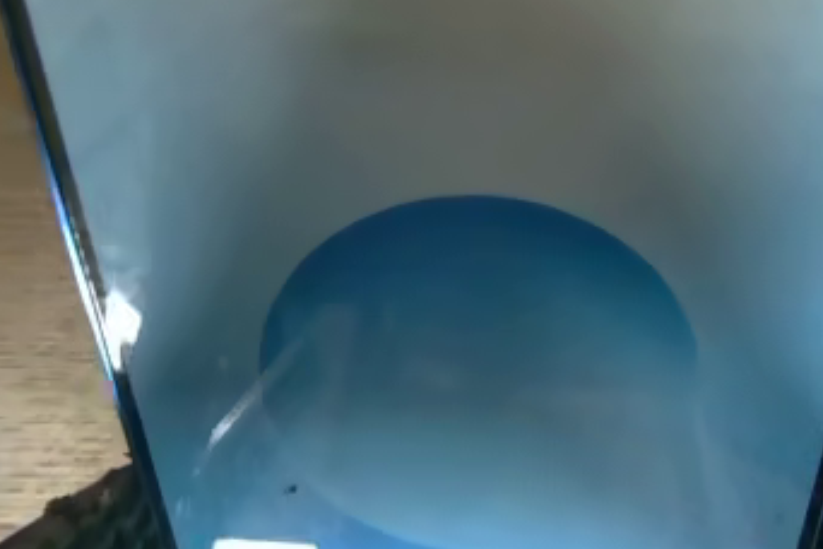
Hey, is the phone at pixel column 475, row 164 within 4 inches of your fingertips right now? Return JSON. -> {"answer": true}
